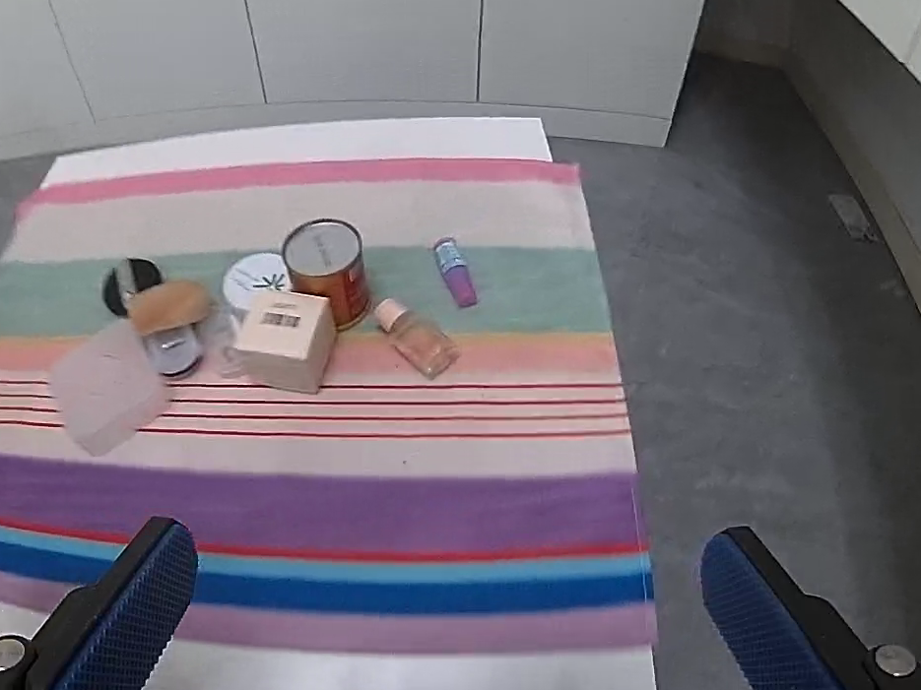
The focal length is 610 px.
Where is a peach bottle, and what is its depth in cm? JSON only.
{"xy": [414, 335], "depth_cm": 42.2}
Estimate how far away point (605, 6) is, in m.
1.008
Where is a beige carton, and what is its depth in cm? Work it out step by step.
Location: (281, 339)
Edges: (237, 327), (332, 351)
Apparent span = sqrt((332 - 237)^2 + (351 - 327)^2) = 98 px
Real span ≈ 6.5 cm
Depth = focal length * real span / apparent span = 610 * 6.5 / 98 = 40.5 cm
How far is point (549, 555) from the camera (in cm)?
34.5
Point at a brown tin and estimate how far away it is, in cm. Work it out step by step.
Location: (328, 271)
Edges: (313, 220), (345, 330)
Apparent span = sqrt((345 - 313)^2 + (330 - 220)^2) = 115 px
Real span ≈ 8.1 cm
Depth = focal length * real span / apparent span = 610 * 8.1 / 115 = 43.0 cm
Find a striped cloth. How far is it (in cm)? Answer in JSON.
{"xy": [285, 499], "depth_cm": 36.3}
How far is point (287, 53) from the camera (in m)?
1.125
